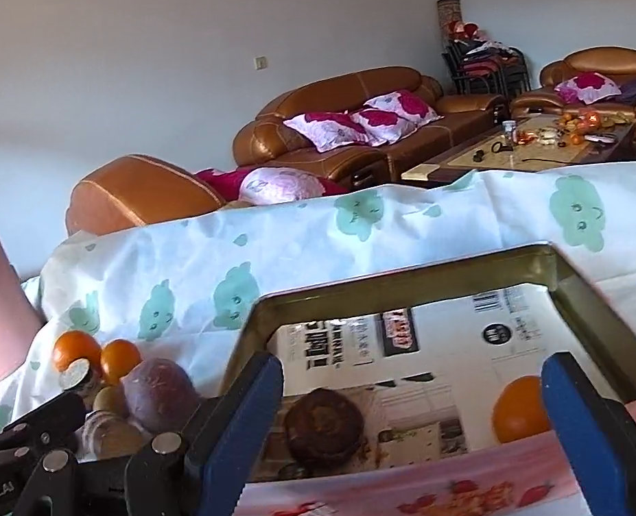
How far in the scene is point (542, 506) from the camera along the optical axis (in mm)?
136

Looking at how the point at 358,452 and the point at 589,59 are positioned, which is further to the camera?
the point at 589,59

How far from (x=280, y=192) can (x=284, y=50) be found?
77.40 inches

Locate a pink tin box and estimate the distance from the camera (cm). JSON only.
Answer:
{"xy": [604, 321], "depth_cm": 17.8}

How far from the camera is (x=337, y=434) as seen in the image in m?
0.188

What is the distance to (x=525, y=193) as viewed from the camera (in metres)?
0.299

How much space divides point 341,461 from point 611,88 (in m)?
3.589

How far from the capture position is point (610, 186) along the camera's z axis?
0.268 meters

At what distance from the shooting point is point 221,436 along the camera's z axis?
8.3cm

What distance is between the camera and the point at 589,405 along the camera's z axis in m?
0.074

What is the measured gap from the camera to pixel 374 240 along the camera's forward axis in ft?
1.064

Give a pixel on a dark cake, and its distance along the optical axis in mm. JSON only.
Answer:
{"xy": [324, 425], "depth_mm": 190}

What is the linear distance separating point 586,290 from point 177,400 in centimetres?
23.9

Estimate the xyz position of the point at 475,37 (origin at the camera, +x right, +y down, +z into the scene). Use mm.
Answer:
(1508, -2275, 3662)

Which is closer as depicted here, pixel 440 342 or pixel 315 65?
pixel 440 342

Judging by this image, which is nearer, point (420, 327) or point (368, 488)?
point (368, 488)

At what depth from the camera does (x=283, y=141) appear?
2537 mm

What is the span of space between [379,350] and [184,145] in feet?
8.419

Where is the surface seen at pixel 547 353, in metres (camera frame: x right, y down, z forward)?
(0.131, 0.057, 0.214)
